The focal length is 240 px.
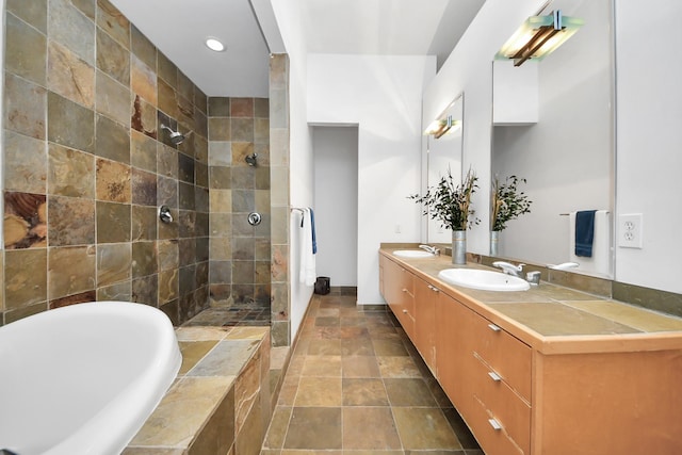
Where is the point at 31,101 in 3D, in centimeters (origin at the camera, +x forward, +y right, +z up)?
(121, -154, 63)

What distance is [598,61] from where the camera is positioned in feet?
3.25

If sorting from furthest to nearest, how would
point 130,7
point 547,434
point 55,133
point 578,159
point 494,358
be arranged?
point 130,7 > point 55,133 > point 578,159 > point 494,358 > point 547,434

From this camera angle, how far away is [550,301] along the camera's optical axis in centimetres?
94

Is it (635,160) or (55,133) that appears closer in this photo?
(635,160)

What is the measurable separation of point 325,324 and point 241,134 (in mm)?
2310

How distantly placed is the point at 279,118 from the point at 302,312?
1.76 meters

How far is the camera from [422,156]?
109 inches

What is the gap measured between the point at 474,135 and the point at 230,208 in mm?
2564

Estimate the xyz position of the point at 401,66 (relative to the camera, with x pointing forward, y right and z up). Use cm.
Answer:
(277, 68, 183)

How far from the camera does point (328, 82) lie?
275 centimetres

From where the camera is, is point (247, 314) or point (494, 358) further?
point (247, 314)

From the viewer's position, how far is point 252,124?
2807 mm

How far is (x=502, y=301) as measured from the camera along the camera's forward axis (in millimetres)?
932

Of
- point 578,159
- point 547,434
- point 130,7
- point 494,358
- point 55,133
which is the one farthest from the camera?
point 130,7

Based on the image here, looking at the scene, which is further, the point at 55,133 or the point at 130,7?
the point at 130,7

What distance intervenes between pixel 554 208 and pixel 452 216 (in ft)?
2.24

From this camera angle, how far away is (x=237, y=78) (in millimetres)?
2484

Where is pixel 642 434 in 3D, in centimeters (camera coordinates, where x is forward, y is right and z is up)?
(65, 81, -55)

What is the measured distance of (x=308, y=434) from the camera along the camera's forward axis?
1.23 m

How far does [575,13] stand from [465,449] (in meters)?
2.07

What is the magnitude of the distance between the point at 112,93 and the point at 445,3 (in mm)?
2670

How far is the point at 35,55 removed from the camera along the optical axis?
1.23 metres
